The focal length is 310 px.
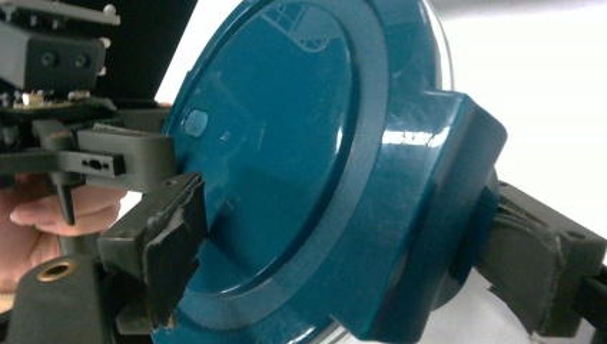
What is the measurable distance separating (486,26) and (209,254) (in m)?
0.140

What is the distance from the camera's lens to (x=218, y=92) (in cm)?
13.1

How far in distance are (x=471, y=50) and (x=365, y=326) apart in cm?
12.3

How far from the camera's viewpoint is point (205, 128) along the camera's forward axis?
0.131 m

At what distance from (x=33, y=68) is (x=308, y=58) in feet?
0.518

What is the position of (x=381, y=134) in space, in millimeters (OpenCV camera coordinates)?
(15, -7, 61)

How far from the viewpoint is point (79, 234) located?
0.170m

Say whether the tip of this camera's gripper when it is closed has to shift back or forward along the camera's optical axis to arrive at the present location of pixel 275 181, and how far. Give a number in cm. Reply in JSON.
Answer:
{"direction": "back", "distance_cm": 2.2}

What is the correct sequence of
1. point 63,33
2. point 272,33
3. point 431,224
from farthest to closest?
point 63,33
point 272,33
point 431,224

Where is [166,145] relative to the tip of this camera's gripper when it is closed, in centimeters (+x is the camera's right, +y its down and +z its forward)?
(-6.2, -1.7, 0.8)

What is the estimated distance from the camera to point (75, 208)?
159mm

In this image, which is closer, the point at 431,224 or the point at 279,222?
the point at 431,224

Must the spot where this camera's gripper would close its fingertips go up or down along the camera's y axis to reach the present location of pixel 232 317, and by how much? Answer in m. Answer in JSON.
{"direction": "down", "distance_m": 0.029}

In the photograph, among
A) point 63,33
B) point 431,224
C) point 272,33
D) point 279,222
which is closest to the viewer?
point 431,224

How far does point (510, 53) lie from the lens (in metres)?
0.120

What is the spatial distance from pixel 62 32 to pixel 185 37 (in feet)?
0.836

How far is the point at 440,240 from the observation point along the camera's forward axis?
0.209 feet

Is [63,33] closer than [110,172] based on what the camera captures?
No

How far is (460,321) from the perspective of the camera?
10.7 centimetres

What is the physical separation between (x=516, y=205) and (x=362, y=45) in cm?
5.3

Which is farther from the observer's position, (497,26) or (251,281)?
(497,26)

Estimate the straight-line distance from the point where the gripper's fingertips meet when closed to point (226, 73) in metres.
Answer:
0.065

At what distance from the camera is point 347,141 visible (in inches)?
2.99

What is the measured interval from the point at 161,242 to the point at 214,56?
0.340ft

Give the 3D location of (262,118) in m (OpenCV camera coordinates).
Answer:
(-0.013, -0.018, 0.103)

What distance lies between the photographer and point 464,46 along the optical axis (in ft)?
0.440

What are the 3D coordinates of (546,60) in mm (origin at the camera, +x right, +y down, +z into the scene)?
(87, -40, 111)
